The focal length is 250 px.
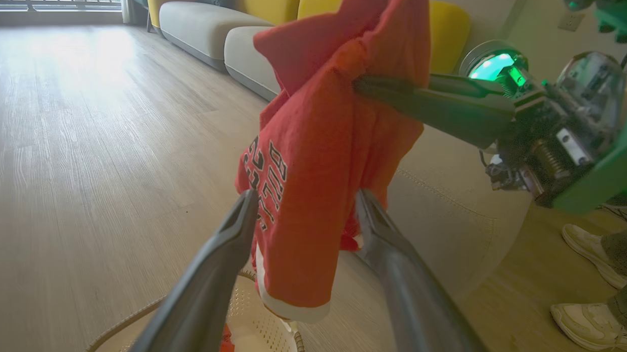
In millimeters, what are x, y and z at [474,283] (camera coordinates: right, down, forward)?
(329, 221, 503)

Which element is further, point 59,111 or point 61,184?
point 59,111

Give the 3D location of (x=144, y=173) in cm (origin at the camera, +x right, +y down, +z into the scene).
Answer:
(-60.3, -1.0, 86.6)

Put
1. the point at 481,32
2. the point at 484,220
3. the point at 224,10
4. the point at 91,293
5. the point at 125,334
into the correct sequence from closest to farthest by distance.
1. the point at 125,334
2. the point at 484,220
3. the point at 91,293
4. the point at 481,32
5. the point at 224,10

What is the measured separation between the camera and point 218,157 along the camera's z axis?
1.003 meters

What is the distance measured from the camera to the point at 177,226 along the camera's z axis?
71.5 cm

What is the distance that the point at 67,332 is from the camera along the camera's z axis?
0.477 m

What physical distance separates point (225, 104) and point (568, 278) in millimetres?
1685

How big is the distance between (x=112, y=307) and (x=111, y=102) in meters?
1.137

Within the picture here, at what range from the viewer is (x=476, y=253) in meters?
0.457

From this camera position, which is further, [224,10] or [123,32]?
[123,32]

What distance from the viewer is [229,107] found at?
4.494 ft

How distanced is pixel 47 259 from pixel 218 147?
0.635 meters

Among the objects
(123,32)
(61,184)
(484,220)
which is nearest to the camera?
(484,220)

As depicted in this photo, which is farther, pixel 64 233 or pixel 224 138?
pixel 224 138

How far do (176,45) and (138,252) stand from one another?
2.194m

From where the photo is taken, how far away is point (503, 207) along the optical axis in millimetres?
453

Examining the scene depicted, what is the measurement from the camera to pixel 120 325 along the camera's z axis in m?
0.366

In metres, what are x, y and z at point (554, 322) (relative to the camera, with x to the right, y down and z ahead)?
(0.676, 0.414, 0.663)

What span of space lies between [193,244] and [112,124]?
0.806 metres

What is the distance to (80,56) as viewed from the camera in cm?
167.3

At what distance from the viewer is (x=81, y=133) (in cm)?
98.7

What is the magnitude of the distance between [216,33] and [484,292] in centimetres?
197.9
